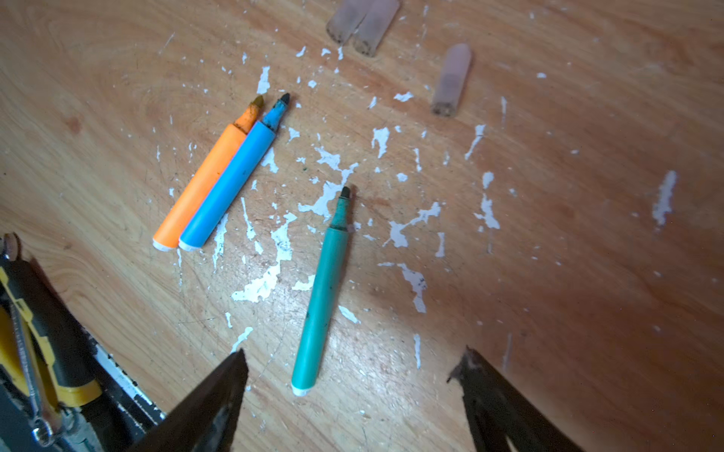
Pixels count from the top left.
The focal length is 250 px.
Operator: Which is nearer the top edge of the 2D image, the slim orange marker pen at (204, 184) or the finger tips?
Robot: the slim orange marker pen at (204, 184)
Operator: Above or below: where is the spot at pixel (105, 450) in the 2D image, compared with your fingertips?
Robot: below
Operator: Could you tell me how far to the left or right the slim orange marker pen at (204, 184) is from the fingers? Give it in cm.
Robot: left: 10.1cm
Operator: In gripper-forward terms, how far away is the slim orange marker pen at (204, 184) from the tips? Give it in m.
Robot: 0.107m
